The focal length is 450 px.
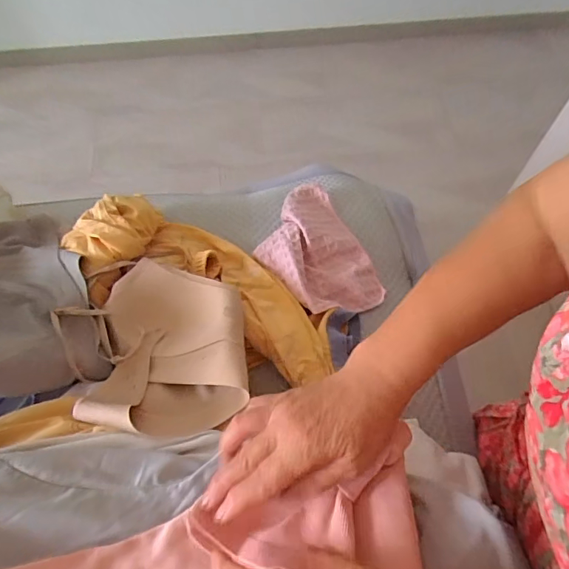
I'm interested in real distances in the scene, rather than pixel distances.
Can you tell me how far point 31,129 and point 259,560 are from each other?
1.66 meters

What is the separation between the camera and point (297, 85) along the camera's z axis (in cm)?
158.2

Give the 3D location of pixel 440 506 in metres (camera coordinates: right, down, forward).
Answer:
(0.120, 0.171, 0.348)

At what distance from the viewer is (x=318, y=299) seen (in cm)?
53.3

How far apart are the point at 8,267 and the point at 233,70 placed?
4.241 feet

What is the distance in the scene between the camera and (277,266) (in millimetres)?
563

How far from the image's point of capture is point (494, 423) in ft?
1.63

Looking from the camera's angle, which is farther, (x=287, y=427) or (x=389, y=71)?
(x=389, y=71)

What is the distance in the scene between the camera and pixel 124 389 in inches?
17.73

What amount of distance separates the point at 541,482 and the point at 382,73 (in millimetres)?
1655

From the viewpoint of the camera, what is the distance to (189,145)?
4.780ft

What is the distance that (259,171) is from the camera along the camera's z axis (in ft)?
4.63

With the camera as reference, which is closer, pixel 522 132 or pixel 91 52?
pixel 522 132

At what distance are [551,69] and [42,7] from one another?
1722 mm

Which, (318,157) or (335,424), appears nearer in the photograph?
(335,424)

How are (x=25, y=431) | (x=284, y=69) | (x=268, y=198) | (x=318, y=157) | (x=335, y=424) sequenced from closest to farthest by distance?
(x=335, y=424) → (x=25, y=431) → (x=268, y=198) → (x=318, y=157) → (x=284, y=69)

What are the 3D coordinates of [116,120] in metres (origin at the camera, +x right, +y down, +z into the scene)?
(-0.542, -0.530, 1.457)

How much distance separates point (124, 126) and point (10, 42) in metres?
0.60

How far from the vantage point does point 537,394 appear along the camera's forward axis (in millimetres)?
232

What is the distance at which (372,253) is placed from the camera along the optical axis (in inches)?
23.86

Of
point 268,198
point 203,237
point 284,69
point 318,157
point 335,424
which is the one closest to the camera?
point 335,424

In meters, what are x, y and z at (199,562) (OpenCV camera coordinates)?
(-0.064, 0.208, 0.338)

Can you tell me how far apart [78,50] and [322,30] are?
921 mm
